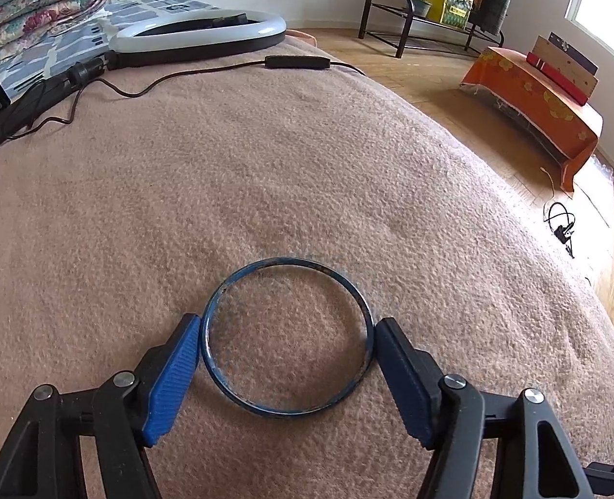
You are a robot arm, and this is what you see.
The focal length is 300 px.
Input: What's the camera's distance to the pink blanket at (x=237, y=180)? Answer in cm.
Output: 16.4cm
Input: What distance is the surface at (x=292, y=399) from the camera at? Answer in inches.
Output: 4.1in
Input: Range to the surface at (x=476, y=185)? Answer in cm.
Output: 20.0cm
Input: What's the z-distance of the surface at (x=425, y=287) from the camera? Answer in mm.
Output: 142mm
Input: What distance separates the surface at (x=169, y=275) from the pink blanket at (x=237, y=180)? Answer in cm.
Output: 6.8cm
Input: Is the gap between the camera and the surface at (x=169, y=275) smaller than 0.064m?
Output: No
